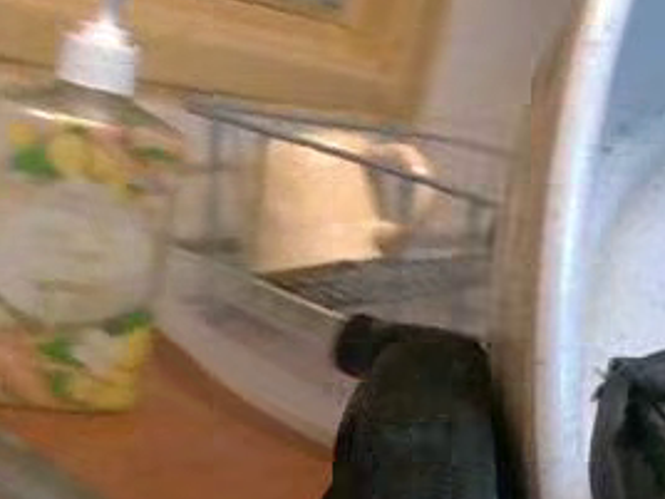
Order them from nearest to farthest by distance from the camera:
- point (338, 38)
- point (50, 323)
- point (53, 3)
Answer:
point (50, 323), point (53, 3), point (338, 38)

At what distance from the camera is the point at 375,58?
0.76 m

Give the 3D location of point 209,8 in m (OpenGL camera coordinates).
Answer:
(-0.074, 0.148, -0.645)

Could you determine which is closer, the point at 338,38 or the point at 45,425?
the point at 45,425

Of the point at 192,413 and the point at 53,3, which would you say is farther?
the point at 53,3

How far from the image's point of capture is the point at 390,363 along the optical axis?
83 millimetres

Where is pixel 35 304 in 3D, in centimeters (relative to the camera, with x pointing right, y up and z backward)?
(-11.4, -2.2, -40.7)

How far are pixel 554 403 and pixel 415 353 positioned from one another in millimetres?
14

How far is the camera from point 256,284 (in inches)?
21.51

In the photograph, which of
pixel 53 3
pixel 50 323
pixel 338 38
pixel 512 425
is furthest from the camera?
pixel 338 38

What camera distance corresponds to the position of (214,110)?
62.2 cm

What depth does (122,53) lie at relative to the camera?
413mm

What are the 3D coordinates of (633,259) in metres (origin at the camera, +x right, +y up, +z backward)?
(0.038, -0.001, -0.124)

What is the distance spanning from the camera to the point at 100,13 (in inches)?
16.23

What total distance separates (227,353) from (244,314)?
4.0 centimetres

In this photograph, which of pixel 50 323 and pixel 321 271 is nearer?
pixel 50 323

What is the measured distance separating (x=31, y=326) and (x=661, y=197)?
0.33 meters

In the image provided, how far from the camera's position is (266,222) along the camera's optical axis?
0.54 meters

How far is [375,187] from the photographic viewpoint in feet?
1.81

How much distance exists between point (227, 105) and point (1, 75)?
0.16m

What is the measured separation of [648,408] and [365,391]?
22 mm

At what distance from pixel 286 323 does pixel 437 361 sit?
0.43 metres

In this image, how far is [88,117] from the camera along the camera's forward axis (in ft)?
1.31
